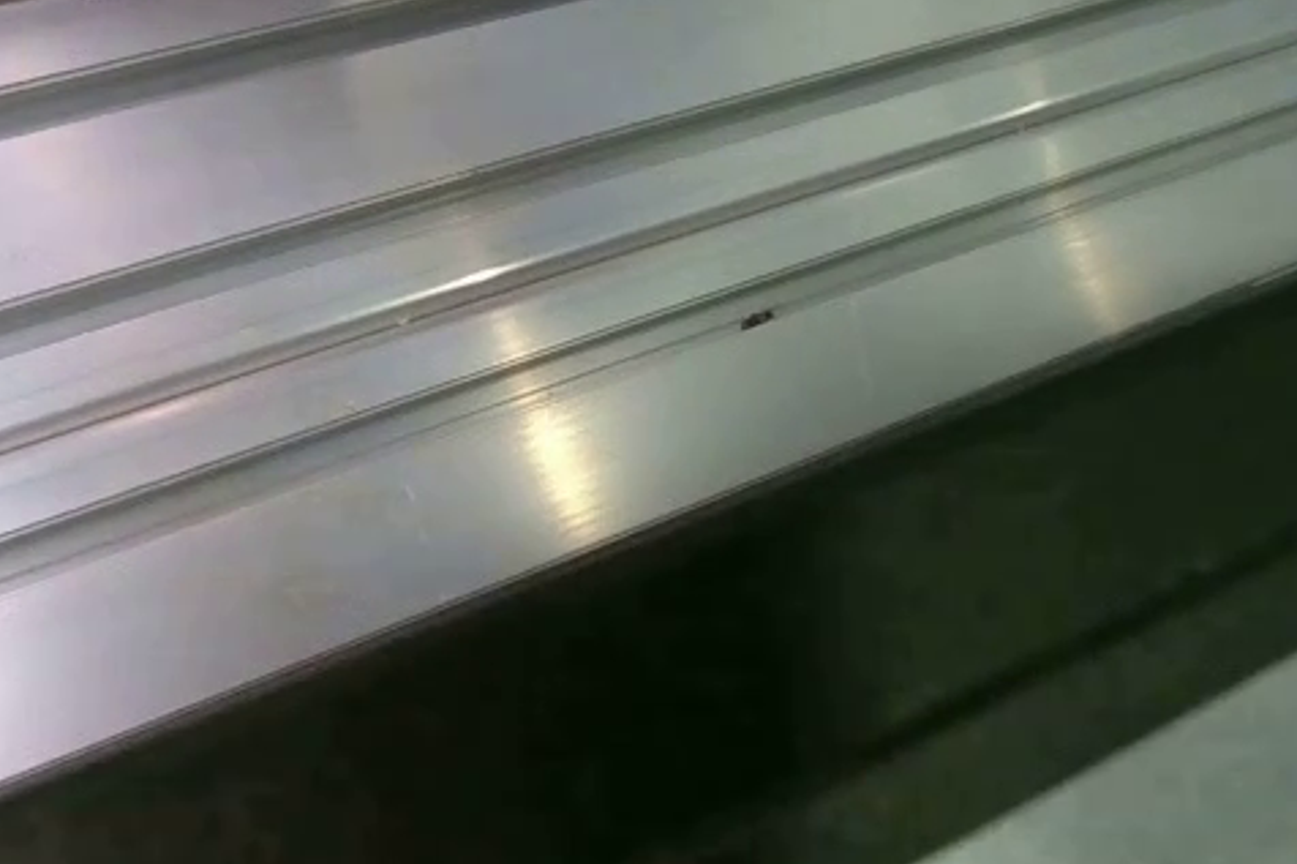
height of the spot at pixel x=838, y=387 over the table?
0 mm
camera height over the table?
204 mm
